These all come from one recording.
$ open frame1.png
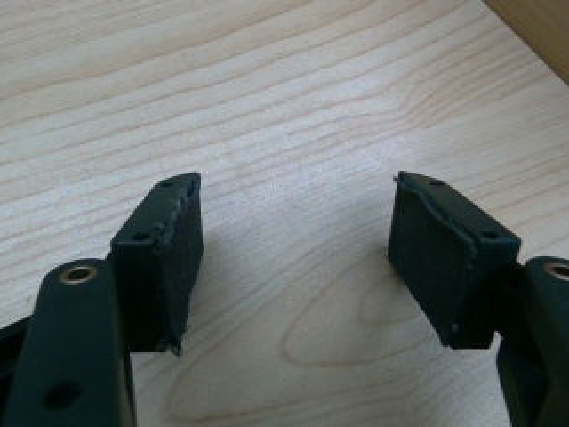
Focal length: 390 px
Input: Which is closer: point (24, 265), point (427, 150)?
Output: Point (24, 265)
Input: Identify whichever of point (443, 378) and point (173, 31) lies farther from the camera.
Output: Point (173, 31)
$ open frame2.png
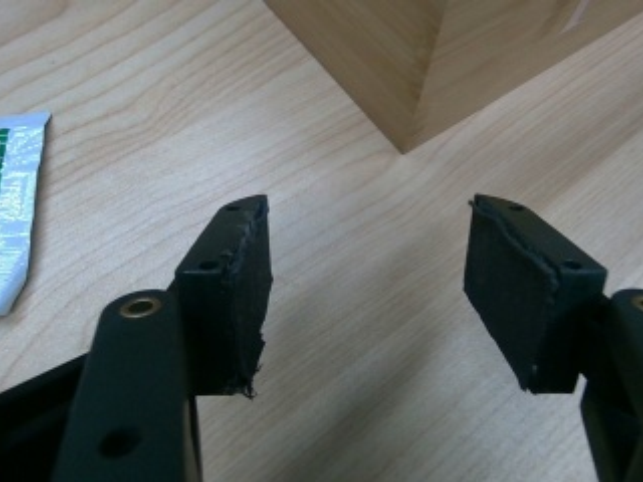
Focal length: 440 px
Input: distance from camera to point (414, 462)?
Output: 4.1 inches
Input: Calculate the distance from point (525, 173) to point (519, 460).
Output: 3.3 inches
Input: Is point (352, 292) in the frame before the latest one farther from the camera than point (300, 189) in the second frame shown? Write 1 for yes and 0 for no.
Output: 0
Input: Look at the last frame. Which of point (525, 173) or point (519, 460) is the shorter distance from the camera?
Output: Point (519, 460)
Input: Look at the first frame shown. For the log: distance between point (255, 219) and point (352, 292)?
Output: 1.3 inches
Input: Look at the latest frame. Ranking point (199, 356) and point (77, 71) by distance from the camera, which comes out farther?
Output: Point (77, 71)
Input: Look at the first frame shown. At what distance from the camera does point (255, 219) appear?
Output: 4.3 inches
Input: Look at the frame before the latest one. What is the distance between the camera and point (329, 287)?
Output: 4.0 inches
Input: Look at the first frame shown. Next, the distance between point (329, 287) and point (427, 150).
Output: 2.2 inches
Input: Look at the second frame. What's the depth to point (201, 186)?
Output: 5.2 inches
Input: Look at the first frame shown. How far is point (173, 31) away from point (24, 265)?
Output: 3.8 inches
